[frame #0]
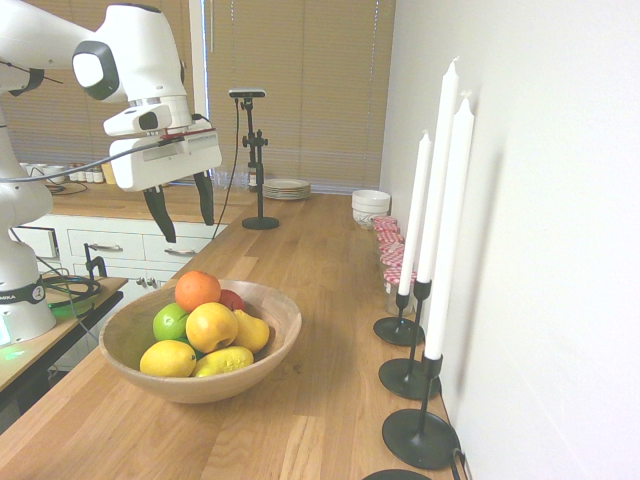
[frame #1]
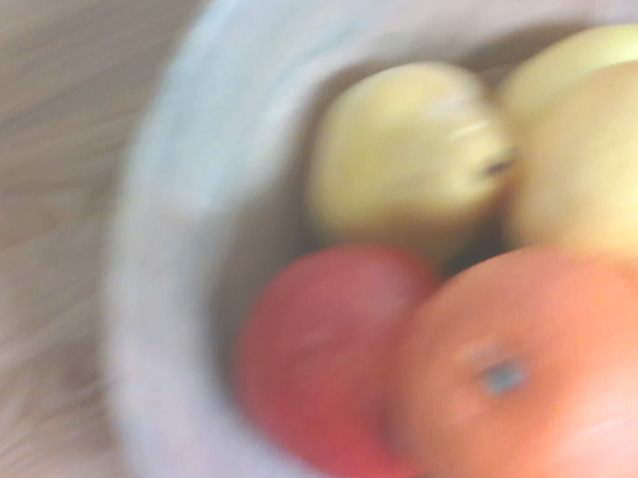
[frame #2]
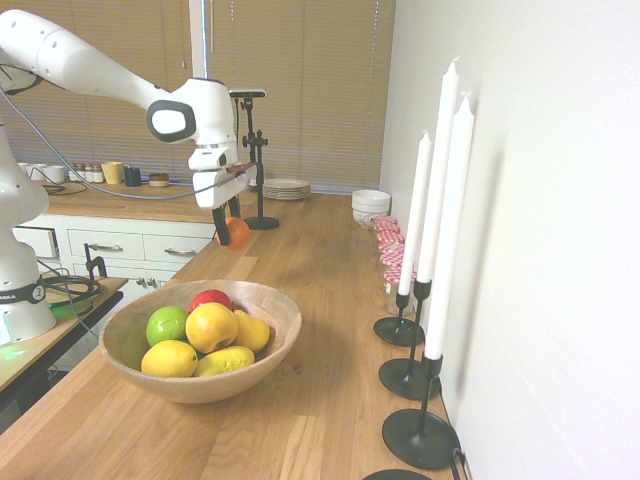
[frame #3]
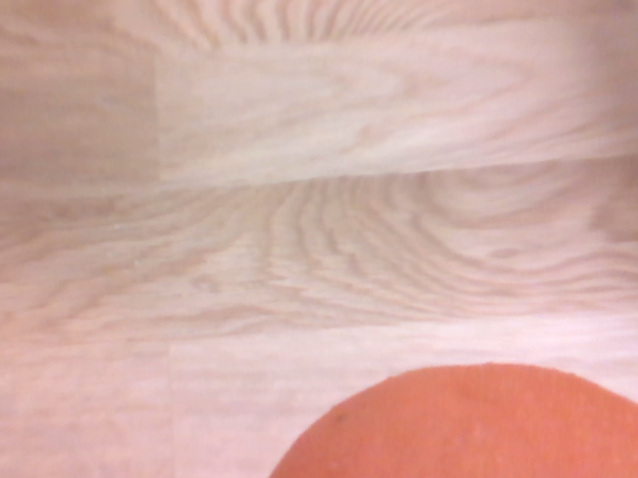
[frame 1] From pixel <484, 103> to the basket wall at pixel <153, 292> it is 13.1 cm.
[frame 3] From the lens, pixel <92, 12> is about 31.7 cm away.
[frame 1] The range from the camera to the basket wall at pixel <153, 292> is 29.2 cm.
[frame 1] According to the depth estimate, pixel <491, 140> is 29.4 cm from the camera.
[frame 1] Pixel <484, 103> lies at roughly 30.9 cm from the camera.
